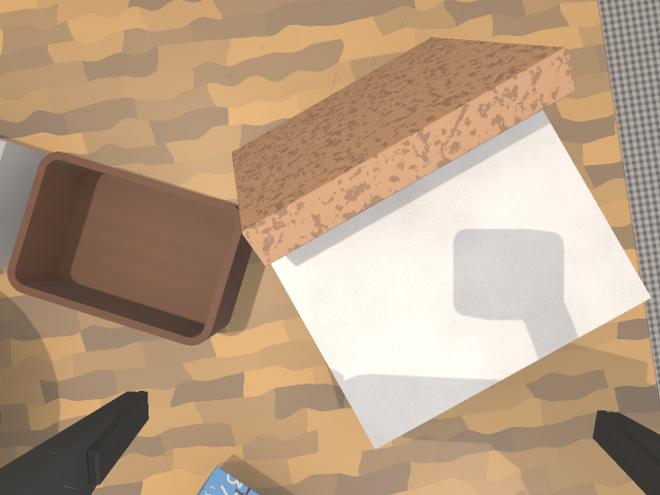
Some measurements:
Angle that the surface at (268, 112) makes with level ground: 0°
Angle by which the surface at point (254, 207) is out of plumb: 31°
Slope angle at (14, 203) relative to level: 90°
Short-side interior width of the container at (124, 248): 2 inches
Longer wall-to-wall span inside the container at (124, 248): 3 inches
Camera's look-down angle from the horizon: 88°
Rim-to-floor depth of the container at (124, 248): 1 inch
